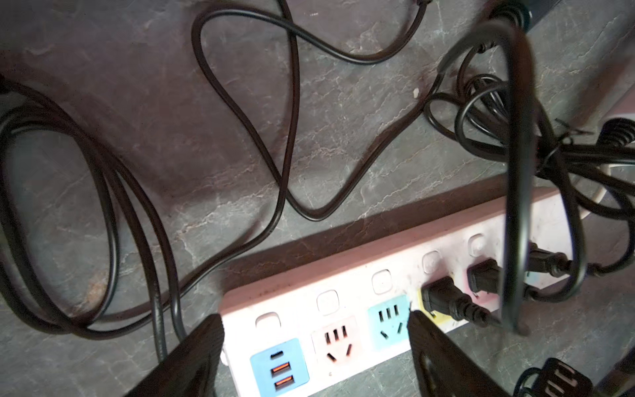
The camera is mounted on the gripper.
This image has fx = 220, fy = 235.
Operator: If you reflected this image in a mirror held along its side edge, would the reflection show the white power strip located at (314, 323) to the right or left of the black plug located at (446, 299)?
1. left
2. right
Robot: 2
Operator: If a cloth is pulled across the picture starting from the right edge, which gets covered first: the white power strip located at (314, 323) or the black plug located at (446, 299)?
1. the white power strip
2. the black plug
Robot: 2
